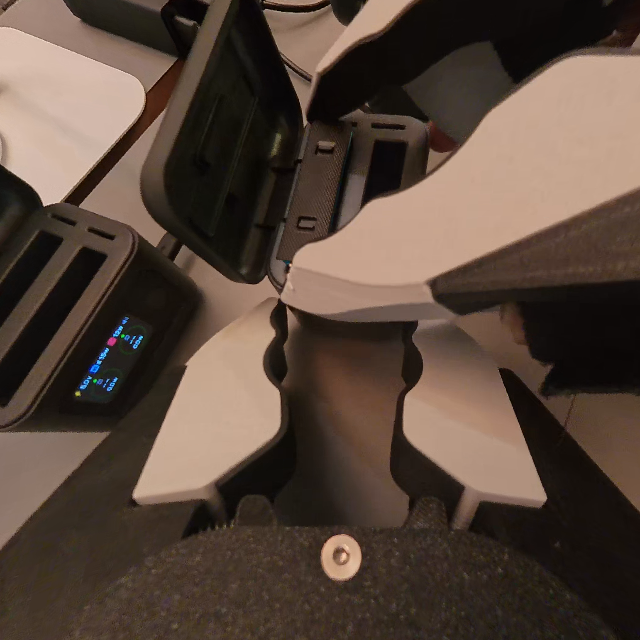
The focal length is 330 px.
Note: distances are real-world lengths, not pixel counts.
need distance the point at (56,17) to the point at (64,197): 0.168 m.
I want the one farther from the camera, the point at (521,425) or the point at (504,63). The point at (504,63).
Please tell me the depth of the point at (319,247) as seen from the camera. 0.082 m.
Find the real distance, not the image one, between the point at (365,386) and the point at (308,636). 0.104 m.
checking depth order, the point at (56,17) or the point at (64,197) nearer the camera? The point at (64,197).
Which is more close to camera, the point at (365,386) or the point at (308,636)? The point at (308,636).
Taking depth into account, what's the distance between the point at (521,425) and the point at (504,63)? 0.099 m.
